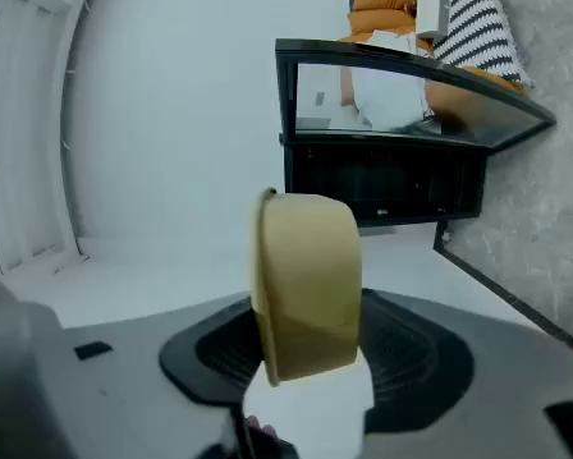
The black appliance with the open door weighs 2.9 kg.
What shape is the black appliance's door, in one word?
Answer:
Rectangular
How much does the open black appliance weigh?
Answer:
The open black appliance weighs 2.9 kg.
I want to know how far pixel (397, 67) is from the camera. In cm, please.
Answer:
26.0
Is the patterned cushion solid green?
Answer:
No, the patterned cushion is black and white.
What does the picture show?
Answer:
A gripper with black fingers holds a beige object near an open black appliance with a reflective door, with cushions and a white wall behind.
